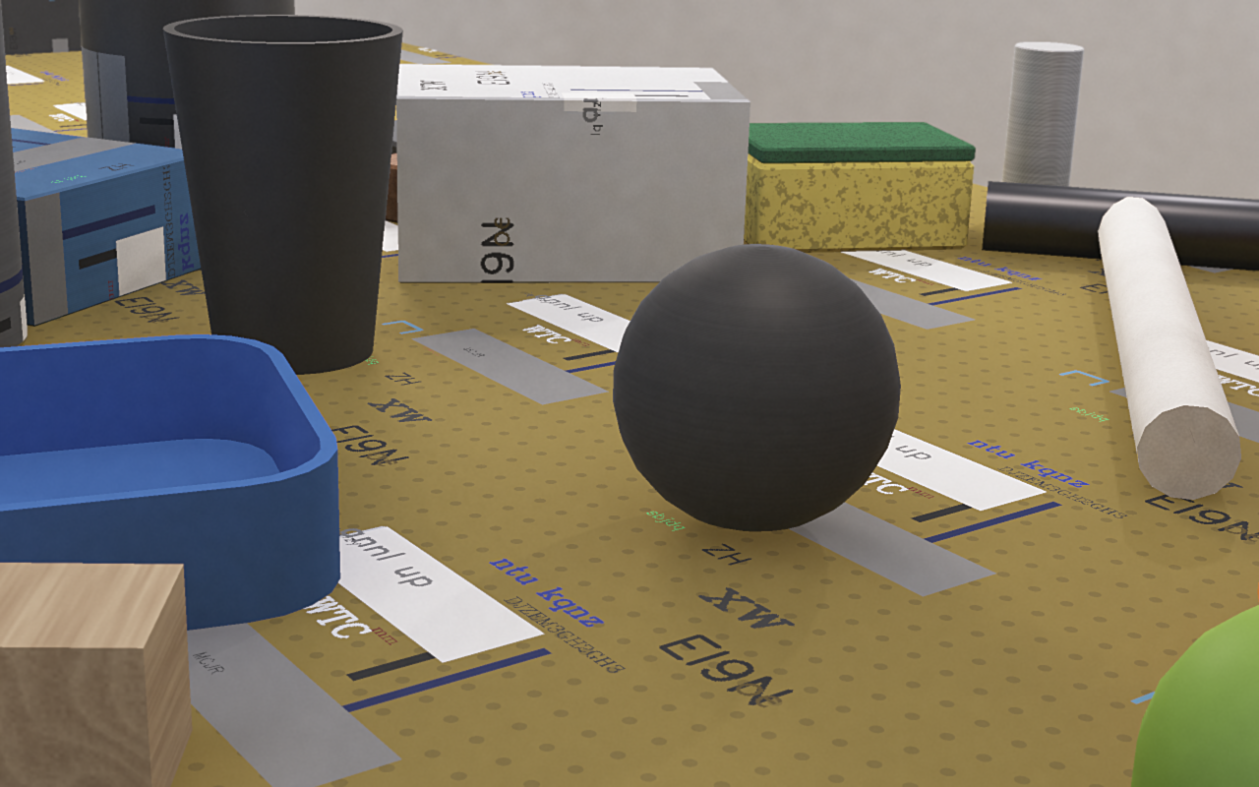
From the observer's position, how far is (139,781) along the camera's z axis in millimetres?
290

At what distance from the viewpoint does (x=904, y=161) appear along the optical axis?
68.2 cm

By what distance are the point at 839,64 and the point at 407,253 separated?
2.991 meters

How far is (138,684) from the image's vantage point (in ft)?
0.935

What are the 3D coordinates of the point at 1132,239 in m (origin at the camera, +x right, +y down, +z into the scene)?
(0.173, -0.053, 0.615)

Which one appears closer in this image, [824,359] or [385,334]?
[824,359]

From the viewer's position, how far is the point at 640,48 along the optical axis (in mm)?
3640

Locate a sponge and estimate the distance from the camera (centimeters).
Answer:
(858,187), 68.0 centimeters

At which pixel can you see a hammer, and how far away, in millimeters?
(1147,307), 531 millimeters

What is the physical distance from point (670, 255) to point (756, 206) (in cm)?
5.9

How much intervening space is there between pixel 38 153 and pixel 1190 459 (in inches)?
15.60

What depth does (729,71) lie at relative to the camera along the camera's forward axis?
11.781 ft

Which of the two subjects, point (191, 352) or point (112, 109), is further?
point (112, 109)

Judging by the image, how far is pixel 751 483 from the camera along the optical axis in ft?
1.281

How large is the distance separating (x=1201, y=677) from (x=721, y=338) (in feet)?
0.506

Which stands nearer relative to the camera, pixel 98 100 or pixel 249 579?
pixel 249 579

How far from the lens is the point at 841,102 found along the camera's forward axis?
353.2cm

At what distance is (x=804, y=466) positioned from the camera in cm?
38.9

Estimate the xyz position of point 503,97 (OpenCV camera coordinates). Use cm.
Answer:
(-4.3, -10.1, 60.9)
